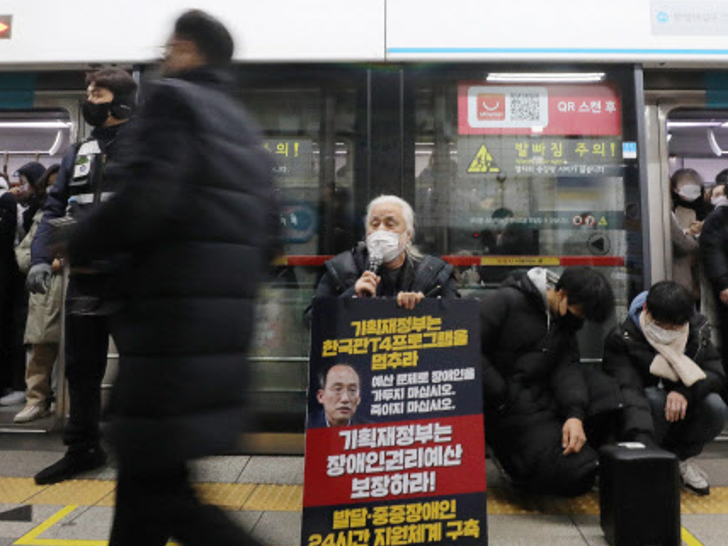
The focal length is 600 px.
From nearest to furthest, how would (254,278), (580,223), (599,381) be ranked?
(254,278) → (599,381) → (580,223)

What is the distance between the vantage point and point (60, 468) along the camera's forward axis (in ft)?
10.9

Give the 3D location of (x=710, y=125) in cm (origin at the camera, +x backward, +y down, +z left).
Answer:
(-697, -171, -401)

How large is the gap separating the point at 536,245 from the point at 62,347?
3363 millimetres

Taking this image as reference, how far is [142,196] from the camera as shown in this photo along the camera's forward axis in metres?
1.36

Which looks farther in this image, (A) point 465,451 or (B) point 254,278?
(A) point 465,451

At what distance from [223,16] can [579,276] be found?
279 cm

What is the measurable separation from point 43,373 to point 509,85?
3.94 m

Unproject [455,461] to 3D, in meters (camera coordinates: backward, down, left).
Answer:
(-2.36, 0.75, -0.36)

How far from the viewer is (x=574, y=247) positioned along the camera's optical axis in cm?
397

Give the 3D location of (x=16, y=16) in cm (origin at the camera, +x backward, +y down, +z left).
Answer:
(-406, -168, 227)

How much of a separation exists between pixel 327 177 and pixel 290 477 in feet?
6.26

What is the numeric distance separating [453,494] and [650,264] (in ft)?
7.64

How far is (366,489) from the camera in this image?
7.58ft

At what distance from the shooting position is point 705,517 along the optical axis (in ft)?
9.23

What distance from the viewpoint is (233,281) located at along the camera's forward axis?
4.87ft

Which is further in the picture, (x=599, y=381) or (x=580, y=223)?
(x=580, y=223)

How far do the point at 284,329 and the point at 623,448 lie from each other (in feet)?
7.34

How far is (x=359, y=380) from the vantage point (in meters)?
2.39

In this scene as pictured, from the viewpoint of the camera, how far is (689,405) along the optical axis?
2.95m

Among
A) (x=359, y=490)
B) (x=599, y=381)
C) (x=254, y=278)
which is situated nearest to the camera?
(x=254, y=278)

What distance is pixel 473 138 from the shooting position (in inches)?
159
